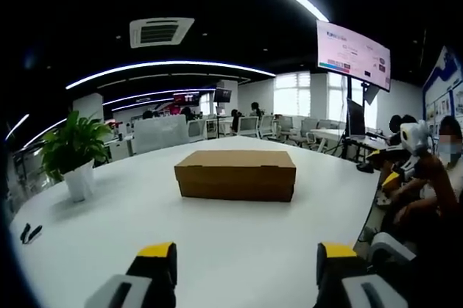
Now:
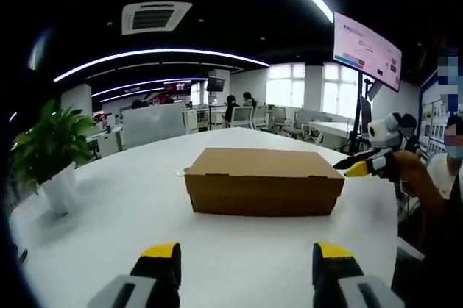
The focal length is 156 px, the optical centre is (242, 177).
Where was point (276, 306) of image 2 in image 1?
[220, 258]
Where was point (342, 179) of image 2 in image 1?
[294, 168]
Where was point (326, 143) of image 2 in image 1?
[330, 150]
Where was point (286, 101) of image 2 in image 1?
[293, 111]
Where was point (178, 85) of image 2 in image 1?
[186, 96]
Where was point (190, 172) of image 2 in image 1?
[178, 165]
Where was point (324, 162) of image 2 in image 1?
[287, 157]
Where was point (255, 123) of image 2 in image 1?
[261, 133]
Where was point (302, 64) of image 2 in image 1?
[307, 72]
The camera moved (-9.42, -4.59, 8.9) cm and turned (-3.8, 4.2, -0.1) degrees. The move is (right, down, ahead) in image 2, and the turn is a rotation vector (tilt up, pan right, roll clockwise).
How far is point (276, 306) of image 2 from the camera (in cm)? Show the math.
Same point in image 1: (220, 258)
Lens distortion: too large to triangulate
Depth by eye ≈ 14.1 cm
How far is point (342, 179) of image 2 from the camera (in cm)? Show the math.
Same point in image 1: (294, 168)
Lens distortion: too large to triangulate
Depth by eye ≈ 25.0 cm
